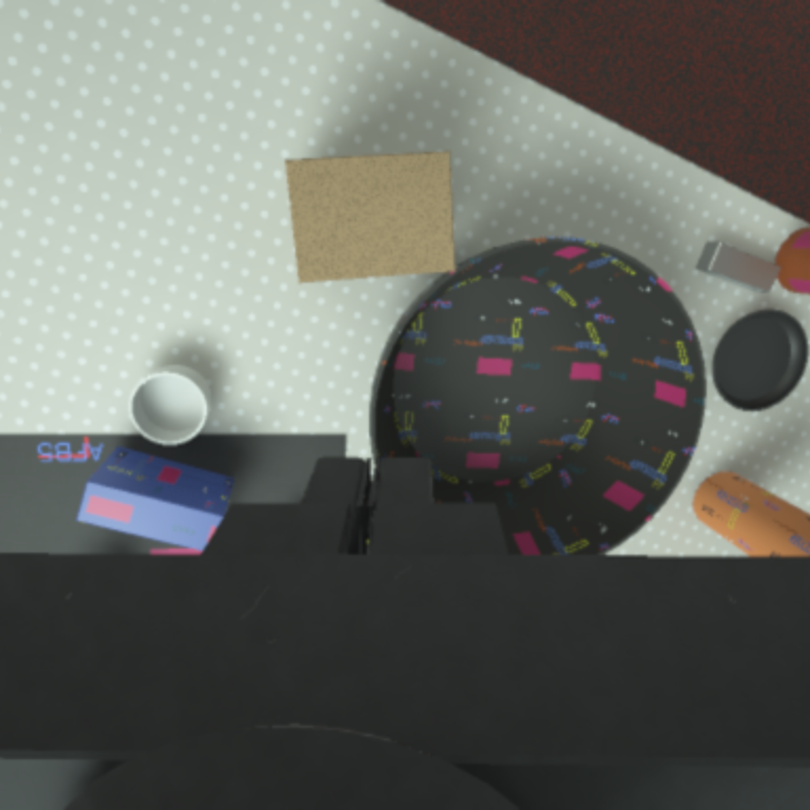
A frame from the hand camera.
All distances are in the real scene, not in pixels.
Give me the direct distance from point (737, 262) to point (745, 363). 9.3 cm.
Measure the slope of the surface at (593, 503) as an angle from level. 76 deg.
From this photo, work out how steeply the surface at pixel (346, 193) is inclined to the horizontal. 0 deg.
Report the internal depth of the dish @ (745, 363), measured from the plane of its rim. 1.0 cm.
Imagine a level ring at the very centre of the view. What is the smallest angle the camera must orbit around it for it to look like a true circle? 18 deg.
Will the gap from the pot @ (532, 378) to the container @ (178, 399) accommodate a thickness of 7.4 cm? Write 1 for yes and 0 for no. 1
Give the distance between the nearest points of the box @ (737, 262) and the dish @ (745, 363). 1.4 cm.
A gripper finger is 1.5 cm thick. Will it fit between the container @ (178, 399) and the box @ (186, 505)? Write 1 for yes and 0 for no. 1
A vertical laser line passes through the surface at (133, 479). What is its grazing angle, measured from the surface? 0 deg.
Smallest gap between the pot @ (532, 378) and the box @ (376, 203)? 0.7 cm.
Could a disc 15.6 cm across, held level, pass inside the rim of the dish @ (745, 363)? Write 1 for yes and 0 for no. 0
